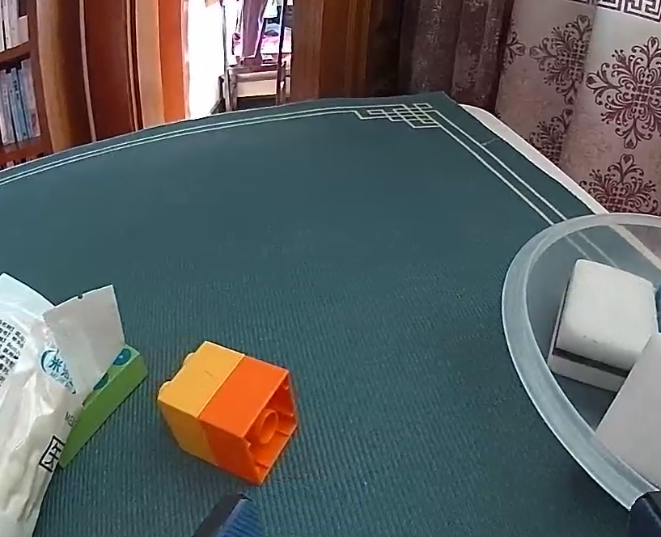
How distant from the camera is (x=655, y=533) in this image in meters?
0.075

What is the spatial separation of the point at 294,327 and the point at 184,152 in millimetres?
252

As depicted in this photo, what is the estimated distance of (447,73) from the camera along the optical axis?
2.706 feet

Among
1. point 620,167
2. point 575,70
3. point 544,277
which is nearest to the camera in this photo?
point 544,277

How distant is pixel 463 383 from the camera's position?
7.97 inches

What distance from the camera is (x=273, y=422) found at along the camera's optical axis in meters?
0.173

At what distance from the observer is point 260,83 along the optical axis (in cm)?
305.7

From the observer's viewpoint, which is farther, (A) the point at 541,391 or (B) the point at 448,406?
(B) the point at 448,406

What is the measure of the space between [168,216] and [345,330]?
0.167 meters

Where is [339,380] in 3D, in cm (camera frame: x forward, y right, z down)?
(20.7, 0.3, 4.7)

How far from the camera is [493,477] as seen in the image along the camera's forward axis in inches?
6.42

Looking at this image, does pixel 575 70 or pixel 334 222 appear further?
pixel 575 70

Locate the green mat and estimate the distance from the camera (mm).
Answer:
(404, 274), 267 mm

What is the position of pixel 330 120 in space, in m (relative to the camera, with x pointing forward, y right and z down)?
(0.468, -0.005, -0.143)

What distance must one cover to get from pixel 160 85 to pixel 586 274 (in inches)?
60.09

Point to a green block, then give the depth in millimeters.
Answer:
[109,396], 194 millimeters

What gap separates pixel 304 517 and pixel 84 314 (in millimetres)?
105

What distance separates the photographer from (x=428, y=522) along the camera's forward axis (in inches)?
5.93

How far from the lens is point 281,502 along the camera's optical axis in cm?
16.1

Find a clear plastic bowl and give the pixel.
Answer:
(512, 306)
